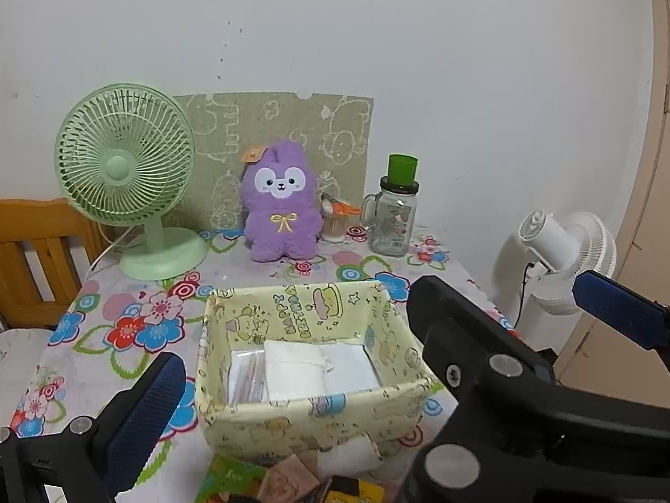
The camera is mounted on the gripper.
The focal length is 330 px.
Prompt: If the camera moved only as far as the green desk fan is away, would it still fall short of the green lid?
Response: Yes.

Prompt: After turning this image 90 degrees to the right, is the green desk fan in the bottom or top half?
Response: Top.

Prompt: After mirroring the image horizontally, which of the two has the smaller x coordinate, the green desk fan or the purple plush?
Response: The purple plush.

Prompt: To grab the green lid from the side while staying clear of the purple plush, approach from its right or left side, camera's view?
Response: Right.

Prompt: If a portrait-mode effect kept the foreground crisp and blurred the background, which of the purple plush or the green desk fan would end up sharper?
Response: The green desk fan.

